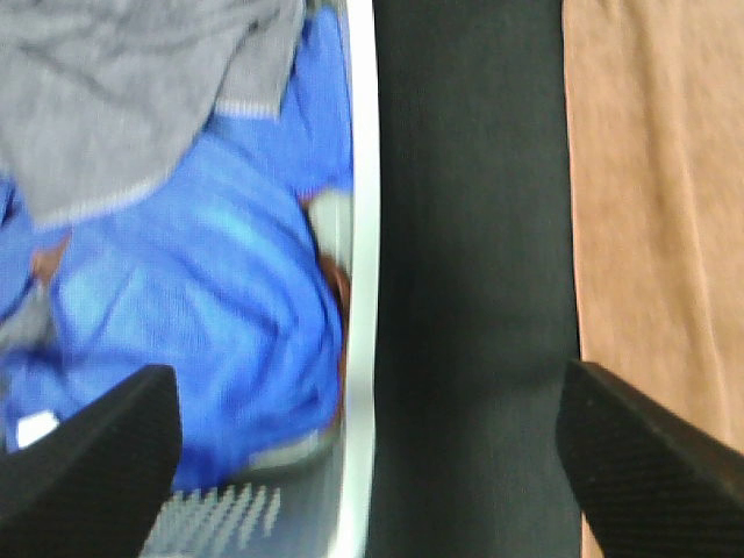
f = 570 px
(1) I need to know whether the reddish-brown towel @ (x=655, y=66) is less than 20 centimeters from the hand's fingertips. Return a boolean.
Solution: false
